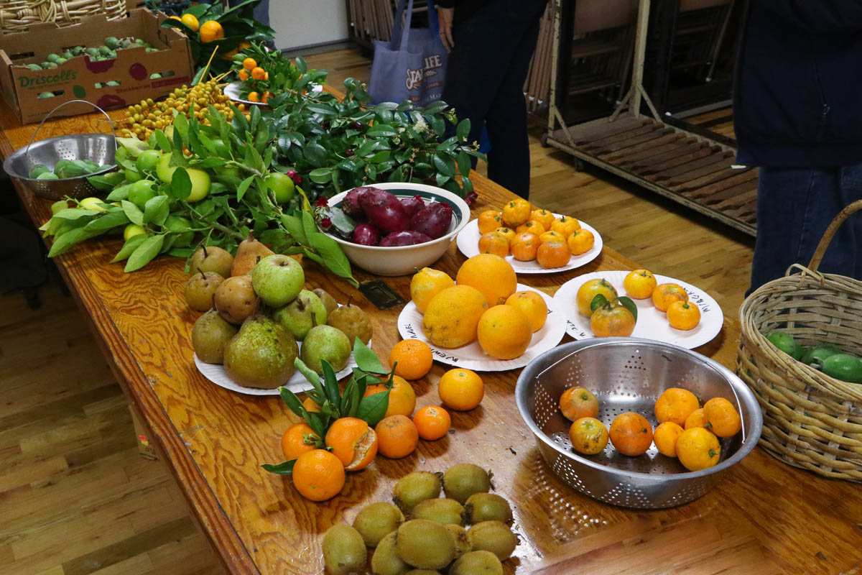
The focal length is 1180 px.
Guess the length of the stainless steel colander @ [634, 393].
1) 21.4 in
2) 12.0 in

2)

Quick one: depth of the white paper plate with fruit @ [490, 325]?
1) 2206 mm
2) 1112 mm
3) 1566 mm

3)

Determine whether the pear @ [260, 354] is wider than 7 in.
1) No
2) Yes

1)

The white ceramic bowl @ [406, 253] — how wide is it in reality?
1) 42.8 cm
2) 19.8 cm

2)

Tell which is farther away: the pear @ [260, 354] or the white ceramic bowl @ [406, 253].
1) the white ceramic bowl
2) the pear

1)

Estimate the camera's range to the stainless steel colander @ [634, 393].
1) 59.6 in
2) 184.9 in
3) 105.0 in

1)

